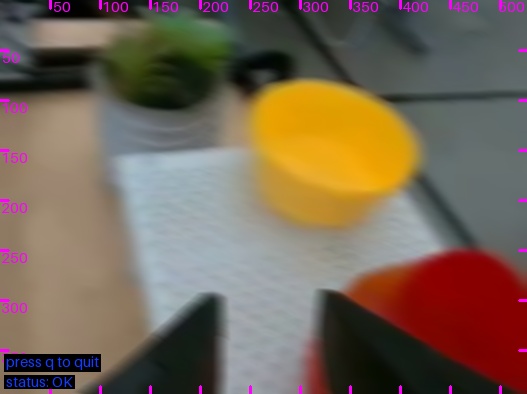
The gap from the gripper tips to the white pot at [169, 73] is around 33.9cm.
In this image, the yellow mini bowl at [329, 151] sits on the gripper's right.
